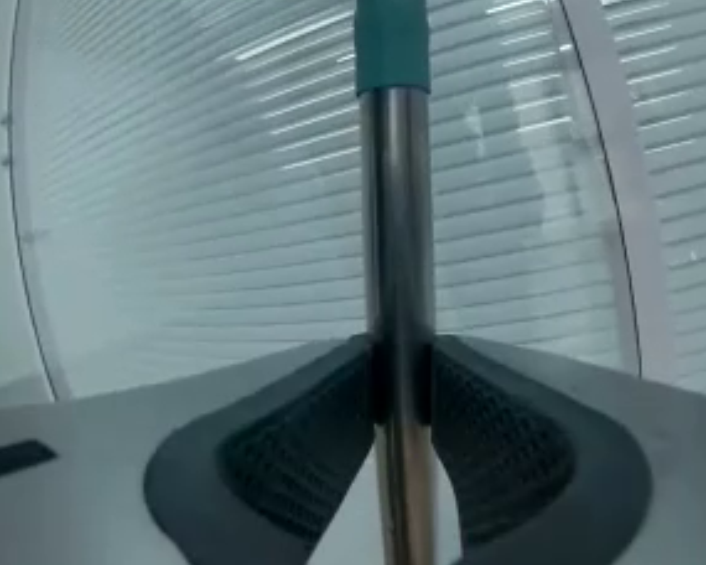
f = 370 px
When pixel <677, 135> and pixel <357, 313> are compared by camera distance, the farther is pixel <357, 313>.
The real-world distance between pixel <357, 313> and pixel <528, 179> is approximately 21.1 centimetres.
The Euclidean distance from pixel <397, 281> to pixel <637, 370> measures 31.3 centimetres.
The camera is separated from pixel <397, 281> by 10.6 centimetres.
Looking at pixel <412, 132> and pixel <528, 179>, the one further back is pixel <528, 179>.
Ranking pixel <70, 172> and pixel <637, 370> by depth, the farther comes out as pixel <70, 172>.
